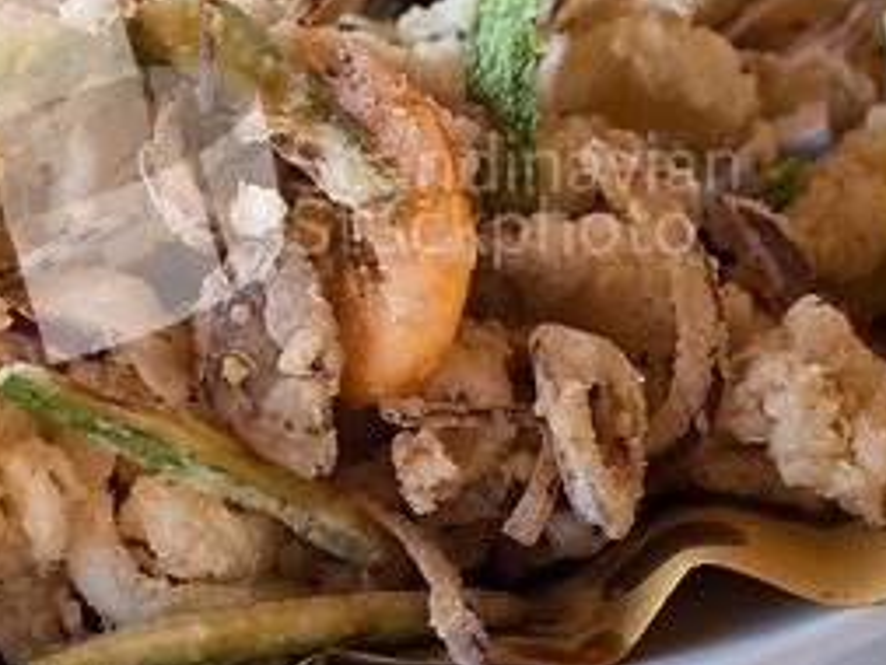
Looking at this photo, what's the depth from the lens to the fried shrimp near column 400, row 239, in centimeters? That's 43.5 cm.
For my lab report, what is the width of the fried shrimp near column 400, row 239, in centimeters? That'd be about 1.8 cm.
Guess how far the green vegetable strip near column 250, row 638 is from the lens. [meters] About 0.423 m from the camera.
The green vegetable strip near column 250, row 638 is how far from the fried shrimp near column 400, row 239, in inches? I'd say 2.5 in.
